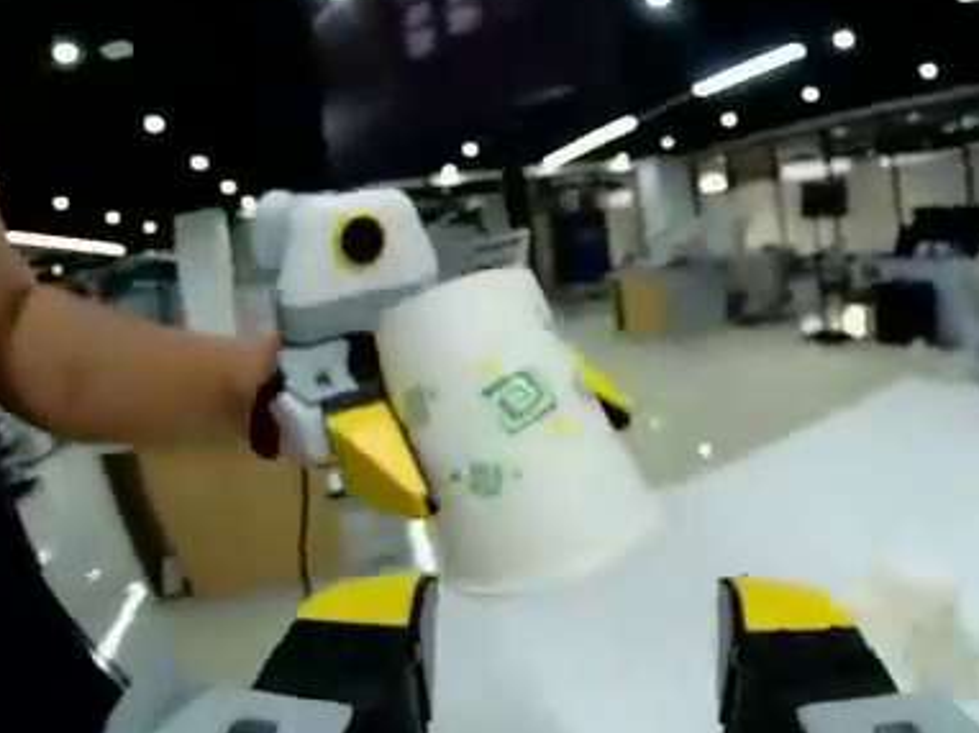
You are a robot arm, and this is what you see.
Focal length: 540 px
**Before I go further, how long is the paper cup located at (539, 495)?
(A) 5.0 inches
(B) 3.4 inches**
(B)

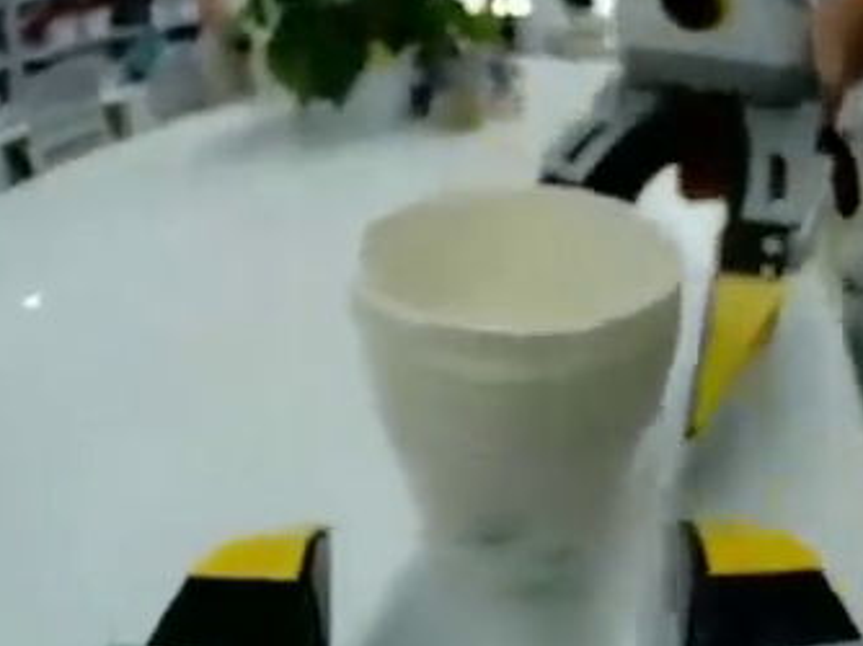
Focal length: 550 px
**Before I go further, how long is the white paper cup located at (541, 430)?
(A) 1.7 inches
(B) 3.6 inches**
(B)

